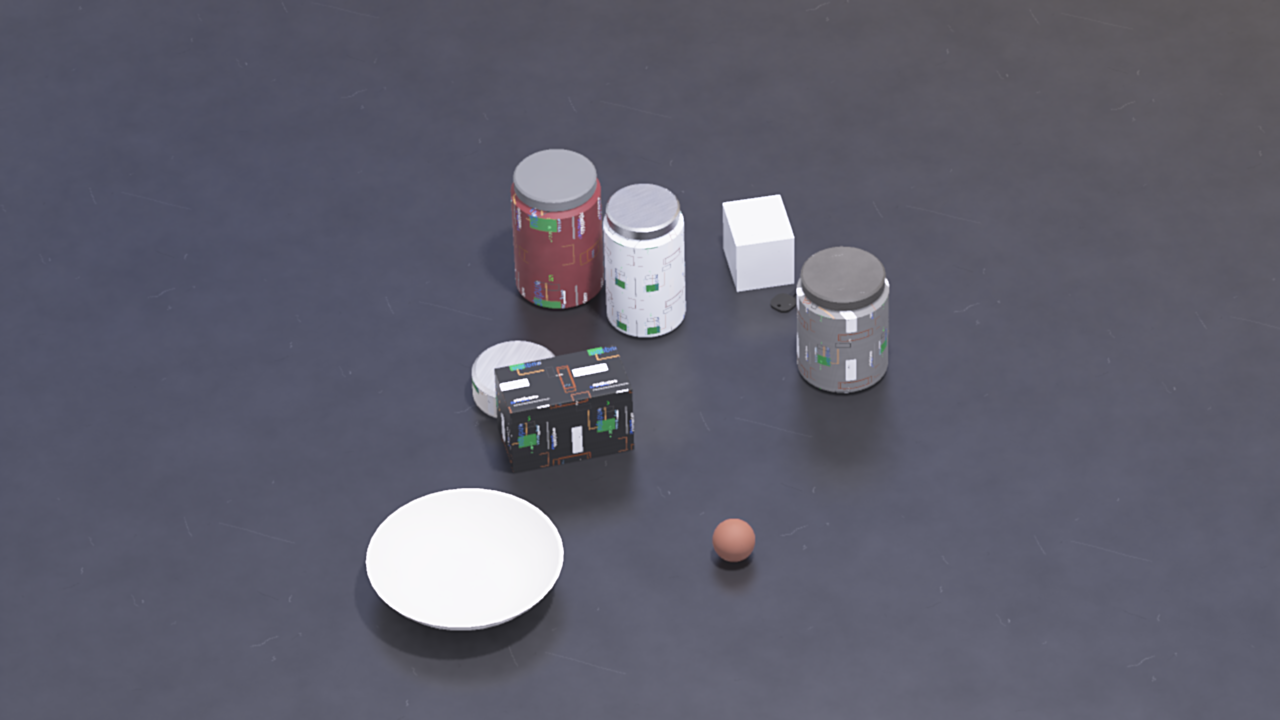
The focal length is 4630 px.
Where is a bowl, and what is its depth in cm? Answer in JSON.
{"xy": [464, 559], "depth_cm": 432.4}
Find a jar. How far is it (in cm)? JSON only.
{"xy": [557, 229], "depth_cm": 451.3}
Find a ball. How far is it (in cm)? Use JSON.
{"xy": [733, 540], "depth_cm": 429.1}
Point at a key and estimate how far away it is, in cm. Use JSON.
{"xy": [784, 302], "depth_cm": 458.2}
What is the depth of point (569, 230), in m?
4.516
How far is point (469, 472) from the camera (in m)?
4.417
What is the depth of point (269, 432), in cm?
446.6
